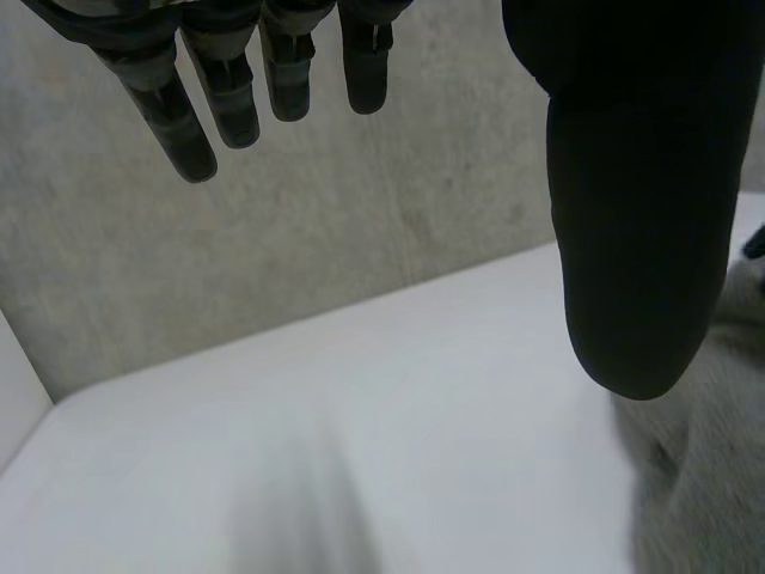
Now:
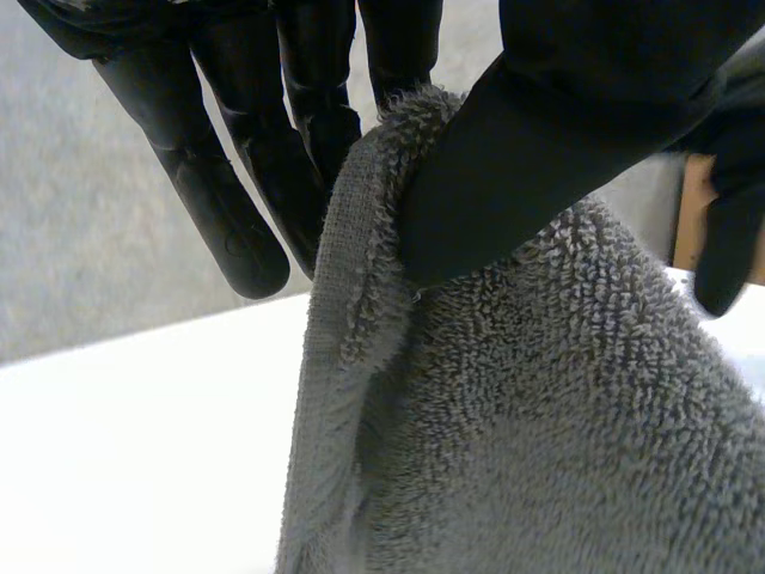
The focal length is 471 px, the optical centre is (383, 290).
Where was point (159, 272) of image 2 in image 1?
[335, 257]
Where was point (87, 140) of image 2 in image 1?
[270, 142]
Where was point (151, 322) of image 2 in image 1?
[330, 304]
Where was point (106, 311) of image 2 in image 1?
[293, 296]
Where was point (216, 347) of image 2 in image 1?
[394, 327]
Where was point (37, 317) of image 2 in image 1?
[241, 304]
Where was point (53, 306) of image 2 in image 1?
[252, 294]
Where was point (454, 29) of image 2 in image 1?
out of view
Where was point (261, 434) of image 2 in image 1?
[458, 414]
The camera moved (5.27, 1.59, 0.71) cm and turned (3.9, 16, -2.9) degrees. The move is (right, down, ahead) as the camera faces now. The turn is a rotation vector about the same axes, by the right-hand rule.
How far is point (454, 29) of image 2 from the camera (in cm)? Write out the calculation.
In image 1: out of view, so can't triangulate
Depth by eye ≈ 82.3 cm
